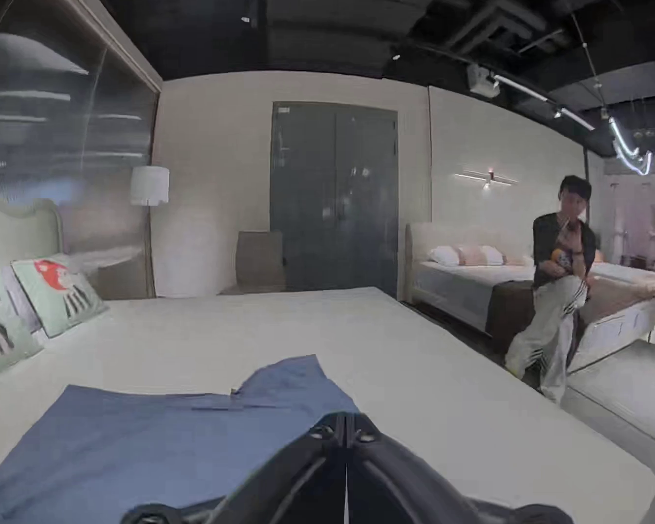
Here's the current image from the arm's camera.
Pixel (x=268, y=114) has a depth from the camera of two hundred seventy-nine centimetres.
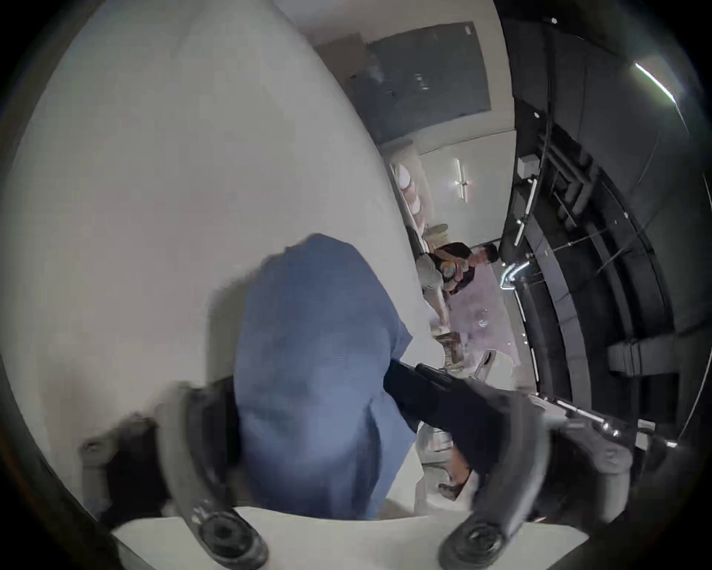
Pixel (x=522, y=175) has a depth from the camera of two hundred eighty-seven centimetres.
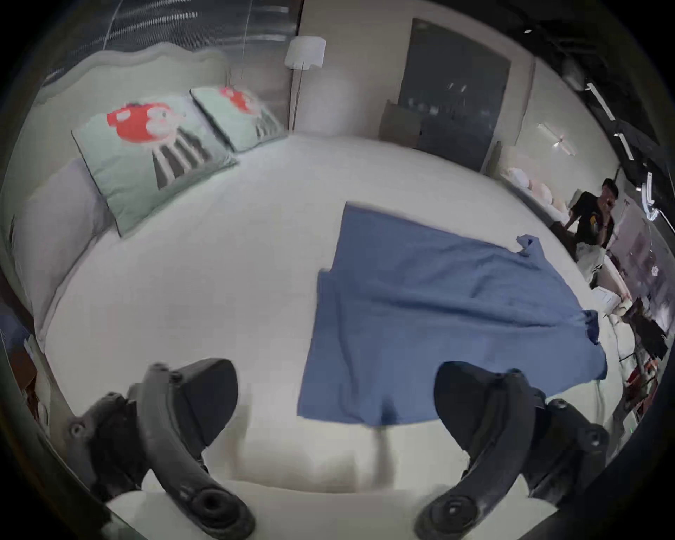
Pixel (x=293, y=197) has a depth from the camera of thirty-eight centimetres.
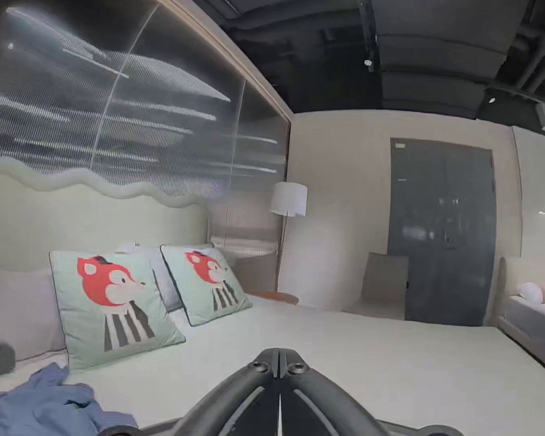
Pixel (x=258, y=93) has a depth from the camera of two hundred forty-one centimetres.
